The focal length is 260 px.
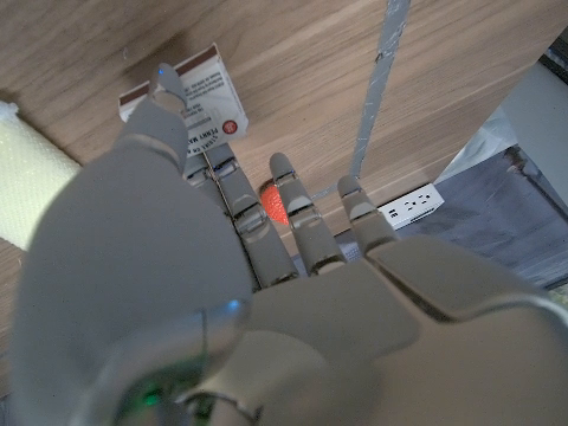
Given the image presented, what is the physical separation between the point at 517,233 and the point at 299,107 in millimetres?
577

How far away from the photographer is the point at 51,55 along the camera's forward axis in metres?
0.11

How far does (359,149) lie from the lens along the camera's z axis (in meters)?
0.33

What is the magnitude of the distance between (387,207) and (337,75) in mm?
420

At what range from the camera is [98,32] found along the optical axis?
115 mm

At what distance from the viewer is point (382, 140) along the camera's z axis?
338 mm

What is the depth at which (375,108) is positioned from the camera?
274 mm

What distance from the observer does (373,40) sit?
202 mm

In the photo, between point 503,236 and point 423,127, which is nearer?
point 423,127

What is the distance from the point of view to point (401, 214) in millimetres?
585

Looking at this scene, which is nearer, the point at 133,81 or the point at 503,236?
the point at 133,81

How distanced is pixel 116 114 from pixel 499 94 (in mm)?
447

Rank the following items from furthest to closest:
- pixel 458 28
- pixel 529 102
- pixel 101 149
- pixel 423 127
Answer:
pixel 529 102, pixel 423 127, pixel 458 28, pixel 101 149

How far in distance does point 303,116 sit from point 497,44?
200 mm

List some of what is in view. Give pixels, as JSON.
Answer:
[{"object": "matchbox", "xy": [192, 94]}]

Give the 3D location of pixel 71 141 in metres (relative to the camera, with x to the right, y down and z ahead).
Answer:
(-0.133, -0.041, 0.149)

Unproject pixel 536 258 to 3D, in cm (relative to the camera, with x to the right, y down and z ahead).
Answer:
(46.5, 8.0, 55.9)

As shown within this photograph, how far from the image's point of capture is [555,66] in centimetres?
145.2
